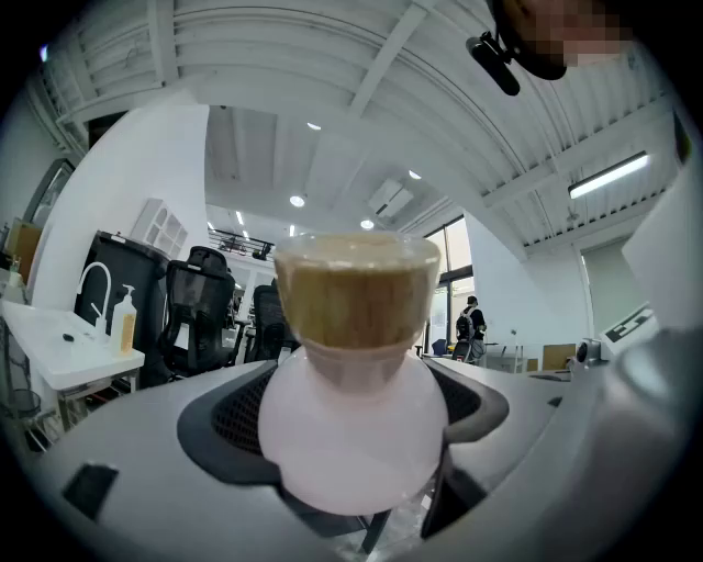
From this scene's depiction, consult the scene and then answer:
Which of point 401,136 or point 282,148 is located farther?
point 282,148

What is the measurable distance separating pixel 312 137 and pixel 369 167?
178.9 centimetres

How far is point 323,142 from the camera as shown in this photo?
3.69 metres

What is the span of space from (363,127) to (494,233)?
2.39m

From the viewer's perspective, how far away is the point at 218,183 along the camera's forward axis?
14.850 ft

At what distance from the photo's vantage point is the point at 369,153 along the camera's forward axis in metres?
3.83

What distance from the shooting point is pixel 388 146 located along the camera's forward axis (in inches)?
50.58

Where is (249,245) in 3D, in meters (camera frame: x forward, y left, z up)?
(5.878, 3.960, 1.419)

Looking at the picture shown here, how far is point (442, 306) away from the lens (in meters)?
4.50

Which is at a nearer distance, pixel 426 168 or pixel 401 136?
pixel 401 136

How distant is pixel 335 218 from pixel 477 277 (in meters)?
5.21

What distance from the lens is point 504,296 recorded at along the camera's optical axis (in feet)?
8.67

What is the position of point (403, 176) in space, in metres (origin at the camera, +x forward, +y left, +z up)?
(4.298, -1.543, 3.097)

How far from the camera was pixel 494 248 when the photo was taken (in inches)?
116.34

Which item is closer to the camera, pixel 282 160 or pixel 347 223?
pixel 282 160

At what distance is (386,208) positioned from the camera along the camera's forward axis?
5.32 meters

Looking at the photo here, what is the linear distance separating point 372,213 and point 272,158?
3842mm

